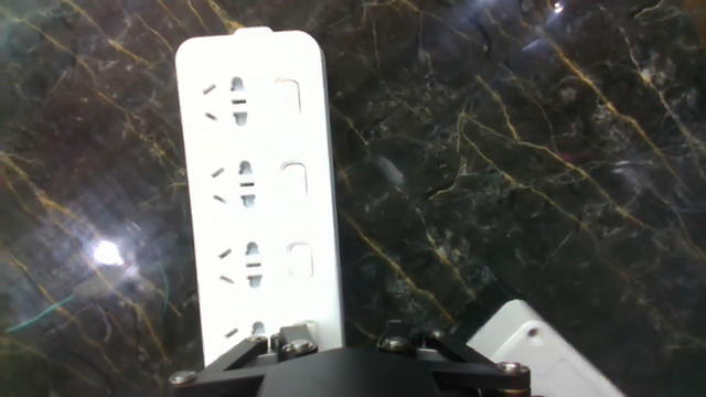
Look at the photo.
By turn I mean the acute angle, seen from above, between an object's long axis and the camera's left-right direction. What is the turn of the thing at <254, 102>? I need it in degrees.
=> 86
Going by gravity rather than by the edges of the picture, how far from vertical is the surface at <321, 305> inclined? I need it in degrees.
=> 86
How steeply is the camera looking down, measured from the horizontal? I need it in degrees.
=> 84
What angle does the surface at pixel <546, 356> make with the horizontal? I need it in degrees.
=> 3
